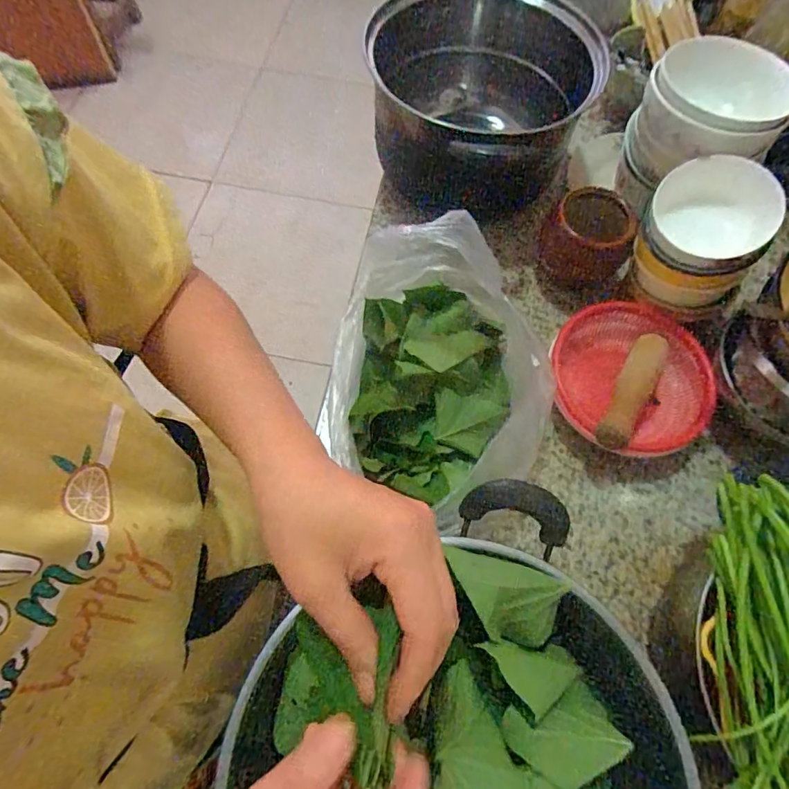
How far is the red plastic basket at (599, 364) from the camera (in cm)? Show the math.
Opposite edges: (553, 378), (715, 378)
Physical span ≈ 18.5 cm
Span in the image = 715 − 553 = 162 px
Focal length ≈ 500 px
Depth = focal length × physical span ÷ span in the image = 500 × 18.5 ÷ 162 = 57.1 cm
